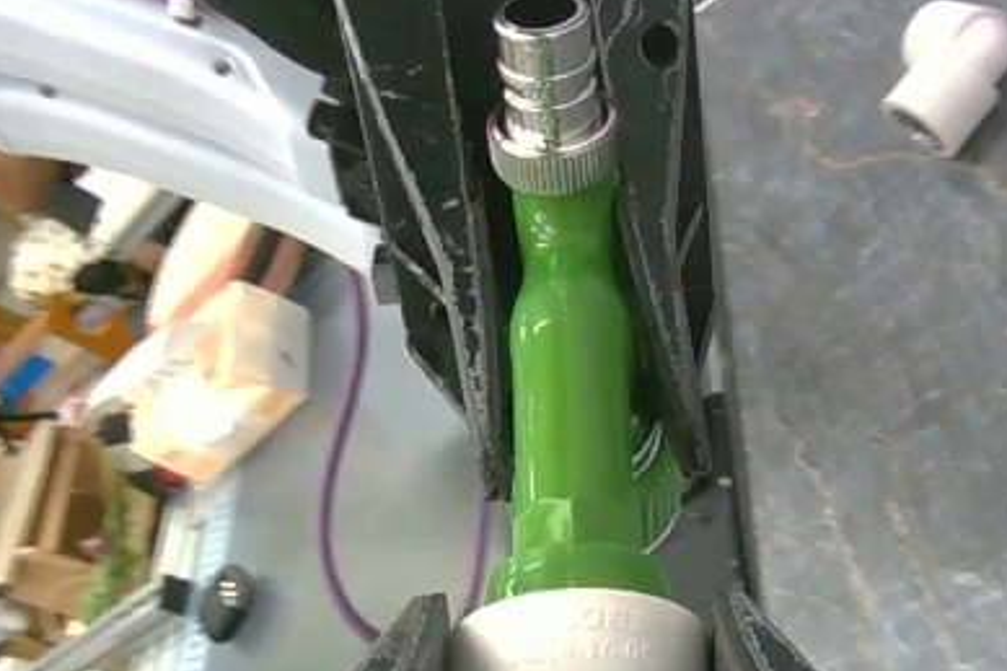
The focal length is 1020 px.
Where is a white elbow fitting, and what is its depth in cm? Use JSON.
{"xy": [956, 42], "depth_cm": 41.3}
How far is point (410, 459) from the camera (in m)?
0.65
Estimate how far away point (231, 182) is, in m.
0.41
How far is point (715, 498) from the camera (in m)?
0.45
